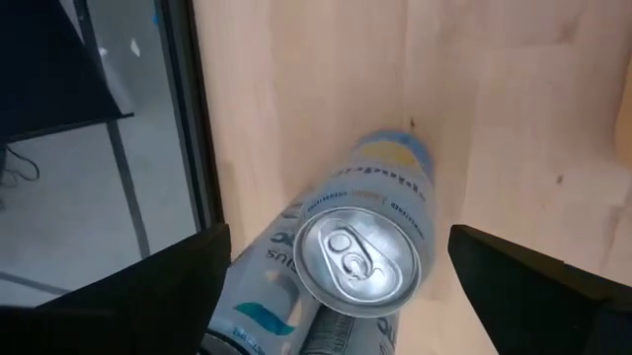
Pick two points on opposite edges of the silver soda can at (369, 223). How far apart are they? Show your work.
Real size ≈ 5.5 cm
Opposite edges: (302, 222), (433, 225)
Apparent size = √((433 - 302)² + (225 - 222)²) = 131 px
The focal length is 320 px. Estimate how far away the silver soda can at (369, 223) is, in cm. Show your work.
Distance = focal length × real size / apparent size = 320 × 5.5 / 131 = 13.4 cm
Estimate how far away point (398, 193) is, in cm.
13.1
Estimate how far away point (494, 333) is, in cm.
8.9
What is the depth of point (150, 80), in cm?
27.4
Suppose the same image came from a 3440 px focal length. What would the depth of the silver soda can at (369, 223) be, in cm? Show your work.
Distance = focal length × real size / apparent size = 3440 × 5.5 / 131 = 144.4 cm
